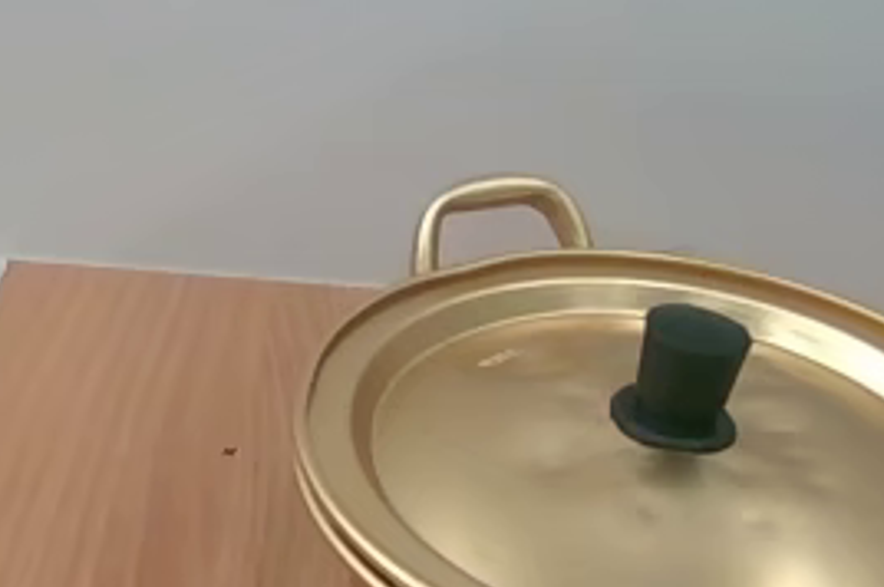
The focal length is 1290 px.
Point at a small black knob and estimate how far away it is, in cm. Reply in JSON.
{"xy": [697, 351], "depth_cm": 26.7}
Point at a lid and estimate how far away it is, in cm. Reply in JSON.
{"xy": [674, 479], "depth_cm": 26.6}
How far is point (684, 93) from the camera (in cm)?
45.0
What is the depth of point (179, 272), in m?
0.498
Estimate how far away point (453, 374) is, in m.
0.309
